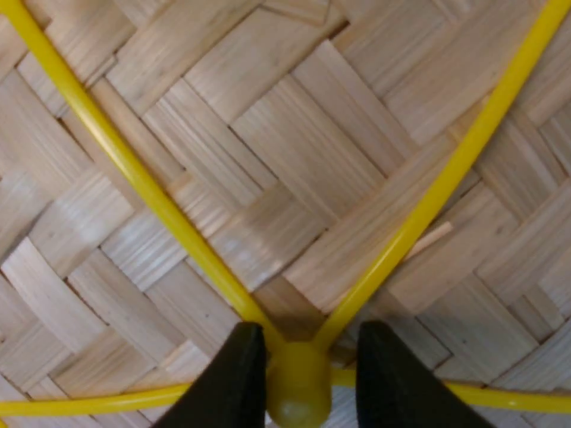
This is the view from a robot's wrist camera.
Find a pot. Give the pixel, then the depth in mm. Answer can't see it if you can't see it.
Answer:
can't see it
Say the depth of the yellow hub. A rough figure will do. Answer can't see it if you can't see it.
Answer:
111 millimetres.
